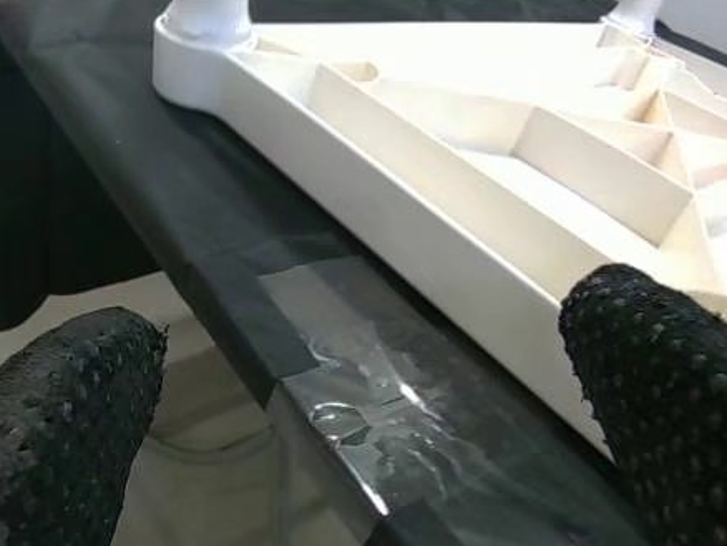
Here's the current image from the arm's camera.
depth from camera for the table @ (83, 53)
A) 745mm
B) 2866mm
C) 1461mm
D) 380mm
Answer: D
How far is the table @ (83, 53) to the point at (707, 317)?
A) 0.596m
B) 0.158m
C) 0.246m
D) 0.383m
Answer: D
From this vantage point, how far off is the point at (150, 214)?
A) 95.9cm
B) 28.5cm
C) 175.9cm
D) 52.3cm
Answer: B
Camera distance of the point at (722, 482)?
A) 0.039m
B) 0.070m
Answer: B
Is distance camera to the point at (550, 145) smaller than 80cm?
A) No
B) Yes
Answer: B
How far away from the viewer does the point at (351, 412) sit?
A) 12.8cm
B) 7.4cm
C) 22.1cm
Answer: C
